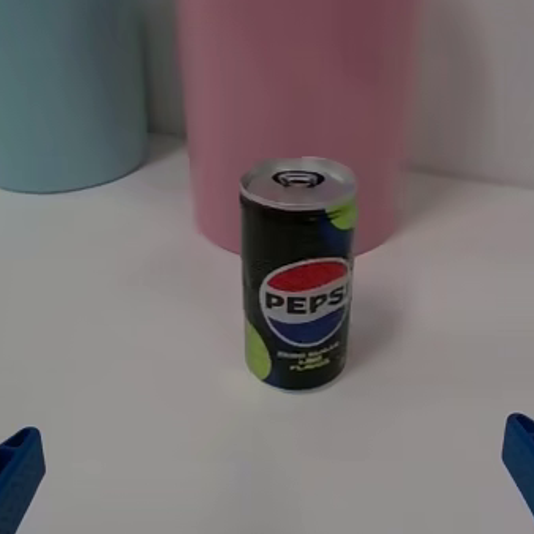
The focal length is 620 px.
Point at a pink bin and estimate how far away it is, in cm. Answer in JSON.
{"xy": [302, 38], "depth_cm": 33.3}
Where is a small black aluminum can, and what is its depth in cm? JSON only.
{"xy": [299, 275], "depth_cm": 26.8}
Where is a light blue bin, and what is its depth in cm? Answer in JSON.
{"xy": [37, 22], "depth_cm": 43.0}
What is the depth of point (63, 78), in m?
0.456
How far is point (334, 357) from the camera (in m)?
0.300
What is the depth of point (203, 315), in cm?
35.9
